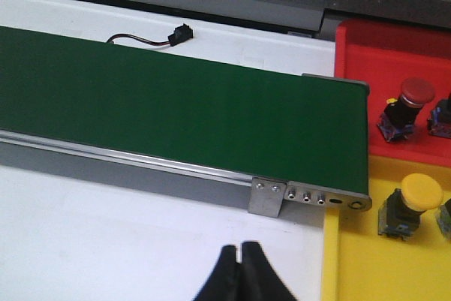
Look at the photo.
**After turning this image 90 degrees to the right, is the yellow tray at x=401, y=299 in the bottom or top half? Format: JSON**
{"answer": "bottom"}

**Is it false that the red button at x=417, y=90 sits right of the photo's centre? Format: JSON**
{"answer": "no"}

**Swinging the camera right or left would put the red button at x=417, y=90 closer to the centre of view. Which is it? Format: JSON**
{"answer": "right"}

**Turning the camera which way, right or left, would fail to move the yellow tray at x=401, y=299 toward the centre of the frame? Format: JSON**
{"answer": "left"}

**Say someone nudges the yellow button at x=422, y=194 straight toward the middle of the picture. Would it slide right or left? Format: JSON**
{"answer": "left"}

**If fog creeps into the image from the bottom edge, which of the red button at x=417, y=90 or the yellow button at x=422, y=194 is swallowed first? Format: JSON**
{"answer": "the yellow button"}

